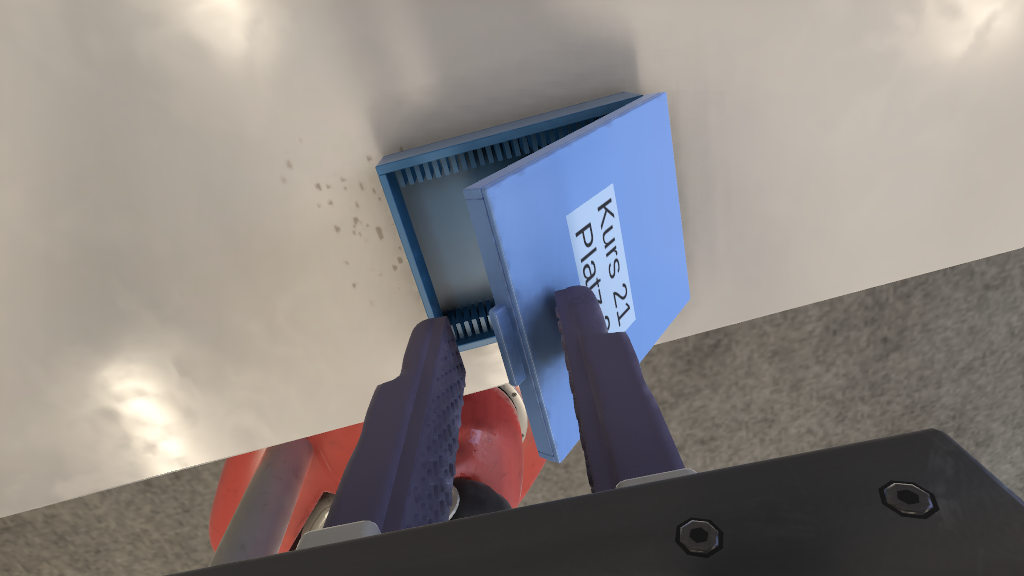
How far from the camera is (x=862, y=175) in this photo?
0.244 meters

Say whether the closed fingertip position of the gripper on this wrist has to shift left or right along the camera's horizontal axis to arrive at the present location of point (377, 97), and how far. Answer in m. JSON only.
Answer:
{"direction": "left", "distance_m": 0.053}

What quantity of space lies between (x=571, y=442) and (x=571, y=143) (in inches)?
3.49

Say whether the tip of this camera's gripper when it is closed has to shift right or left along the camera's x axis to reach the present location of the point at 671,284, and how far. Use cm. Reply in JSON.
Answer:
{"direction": "right", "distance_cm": 6.4}

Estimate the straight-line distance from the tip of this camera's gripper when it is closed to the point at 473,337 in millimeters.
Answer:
85

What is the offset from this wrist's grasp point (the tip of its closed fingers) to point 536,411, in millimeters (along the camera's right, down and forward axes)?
(8, 23, 1)

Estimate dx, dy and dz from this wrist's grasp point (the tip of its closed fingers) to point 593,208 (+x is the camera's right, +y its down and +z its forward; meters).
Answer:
(0.026, -0.037, 0.008)

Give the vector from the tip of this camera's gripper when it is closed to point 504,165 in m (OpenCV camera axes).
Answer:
(-0.002, -0.065, 0.073)

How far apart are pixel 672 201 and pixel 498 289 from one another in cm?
9.8

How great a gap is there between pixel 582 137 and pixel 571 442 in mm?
91

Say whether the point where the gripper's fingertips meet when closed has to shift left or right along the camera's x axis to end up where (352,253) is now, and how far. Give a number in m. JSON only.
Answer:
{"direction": "left", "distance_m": 0.070}

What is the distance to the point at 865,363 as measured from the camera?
1.219 m

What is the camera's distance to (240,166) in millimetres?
217

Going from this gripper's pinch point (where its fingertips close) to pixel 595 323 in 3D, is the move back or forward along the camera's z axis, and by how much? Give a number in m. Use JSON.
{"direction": "back", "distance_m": 0.027}

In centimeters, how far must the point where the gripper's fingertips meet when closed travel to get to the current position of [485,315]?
9.6

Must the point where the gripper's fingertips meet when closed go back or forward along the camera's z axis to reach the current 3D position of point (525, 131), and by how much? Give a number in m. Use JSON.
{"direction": "forward", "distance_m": 0.047}

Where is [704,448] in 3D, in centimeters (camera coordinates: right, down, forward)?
(46.2, 38.5, 127.3)

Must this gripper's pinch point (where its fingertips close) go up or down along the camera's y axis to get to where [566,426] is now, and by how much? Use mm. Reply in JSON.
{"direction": "down", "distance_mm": 29}

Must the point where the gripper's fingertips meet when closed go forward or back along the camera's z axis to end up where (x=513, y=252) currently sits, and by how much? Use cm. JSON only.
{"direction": "back", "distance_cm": 1.9}

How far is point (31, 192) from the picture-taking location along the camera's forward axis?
21.3 cm
